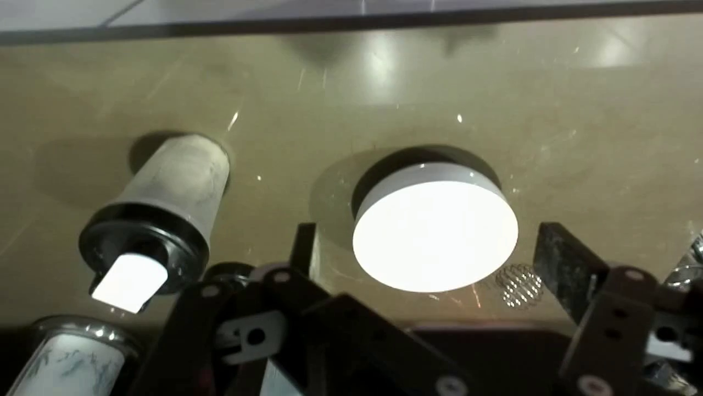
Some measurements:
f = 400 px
[request] From the bowl near (435, 236), how far is the point at (610, 64) in cm? No need to be exact. Answer in JSON.
[reply] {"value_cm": 22}
[request] Which is nearer in depth, the point at (137, 194) or the bowl near (435, 236)? Answer in JSON.
[reply] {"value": "point at (137, 194)"}
[request] Which is nearest the camera out of the point at (122, 341) and the black-lidded shaker near (178, 179)? Answer in JSON.
[reply] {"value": "black-lidded shaker near (178, 179)"}
